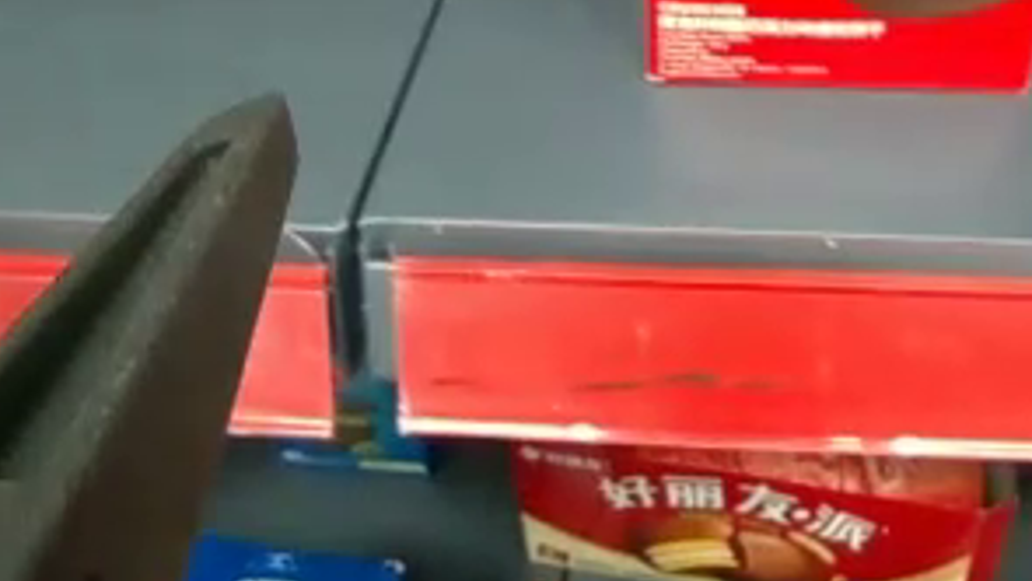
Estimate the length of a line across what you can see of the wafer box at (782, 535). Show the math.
Real size ≈ 25.1 cm
Opposite edges: (525, 519), (997, 550)
Size in pixels = √((997 - 525)² + (550 - 519)²) = 473 px
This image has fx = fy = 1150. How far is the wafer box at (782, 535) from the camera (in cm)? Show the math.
Depth = focal length × real size / size in pixels = 1150 × 25.1 / 473 = 61.0 cm
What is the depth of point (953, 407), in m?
0.254
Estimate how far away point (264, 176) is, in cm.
11.2
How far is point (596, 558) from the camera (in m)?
0.642
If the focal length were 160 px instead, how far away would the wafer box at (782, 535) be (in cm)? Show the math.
Depth = focal length × real size / size in pixels = 160 × 25.1 / 473 = 8.5 cm
